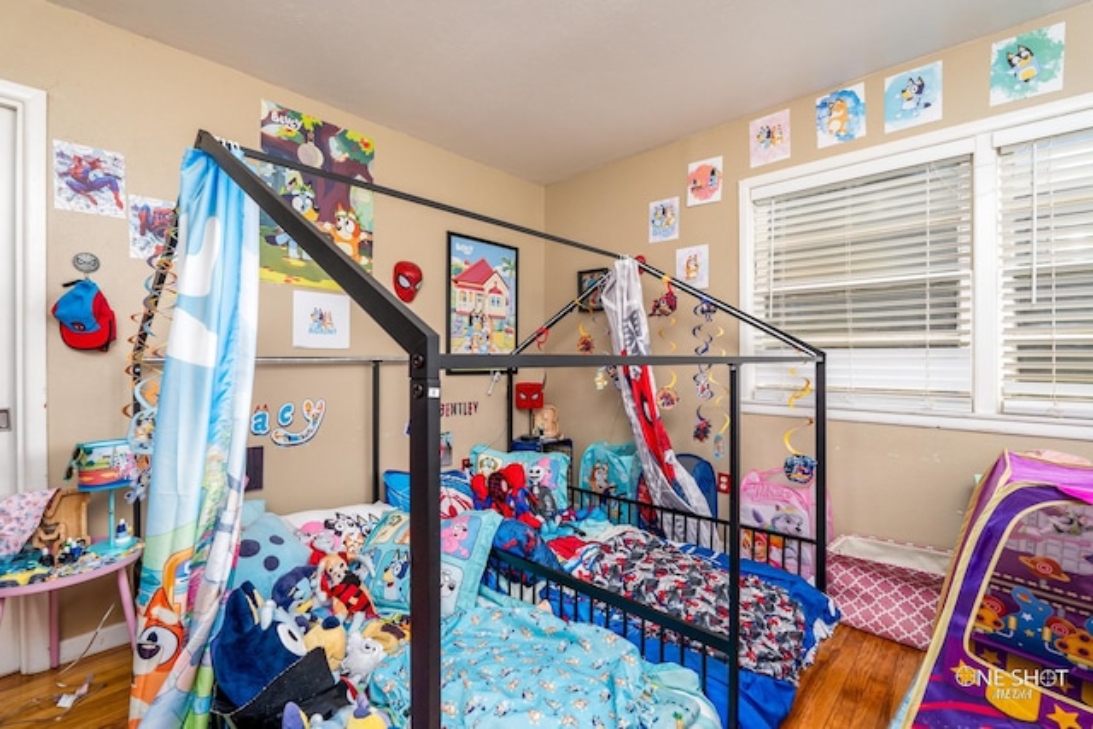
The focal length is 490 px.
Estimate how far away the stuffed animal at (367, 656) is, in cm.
135.4
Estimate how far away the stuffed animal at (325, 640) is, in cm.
132.4
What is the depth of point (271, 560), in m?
1.640
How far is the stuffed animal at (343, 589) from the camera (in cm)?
158.7
